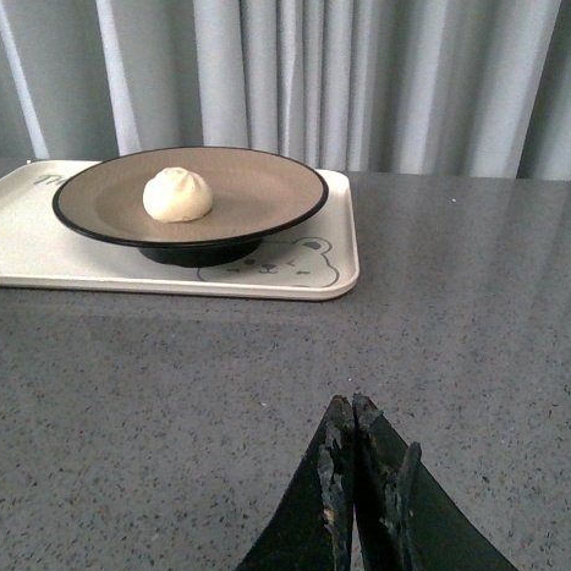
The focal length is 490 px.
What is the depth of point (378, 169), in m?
0.661
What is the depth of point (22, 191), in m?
0.548
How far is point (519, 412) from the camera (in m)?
0.273
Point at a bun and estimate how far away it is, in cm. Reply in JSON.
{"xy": [176, 195], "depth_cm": 40.6}
